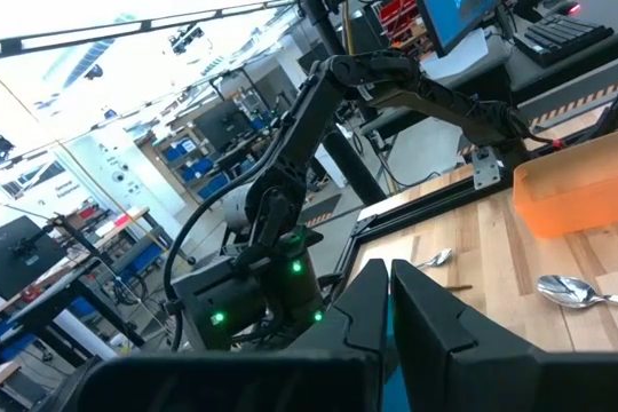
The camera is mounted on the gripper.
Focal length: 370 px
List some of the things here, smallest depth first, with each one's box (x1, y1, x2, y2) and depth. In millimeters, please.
- metal spoon: [415, 248, 453, 269]; 618 mm
- black keyboard: [514, 15, 613, 66]; 955 mm
- blue storage bin: [69, 298, 95, 318]; 3334 mm
- blue storage bin: [127, 243, 163, 276]; 4047 mm
- computer monitor: [193, 100, 253, 152]; 4356 mm
- blue storage bin: [181, 167, 197, 182]; 5592 mm

